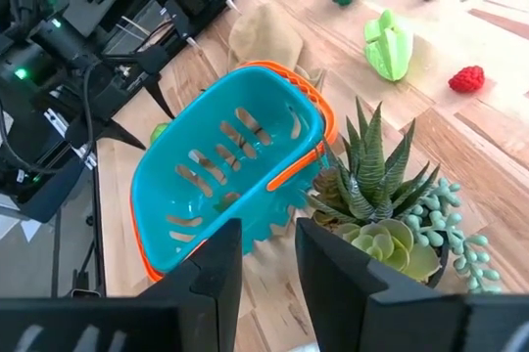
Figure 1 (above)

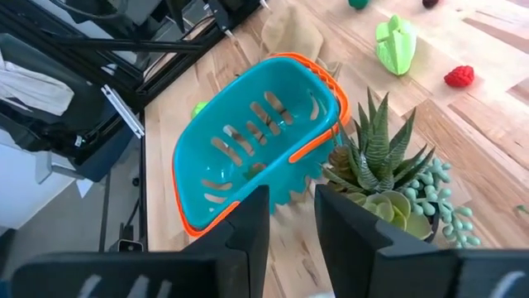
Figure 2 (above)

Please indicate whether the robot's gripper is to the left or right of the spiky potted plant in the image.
left
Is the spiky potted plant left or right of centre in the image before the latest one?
right
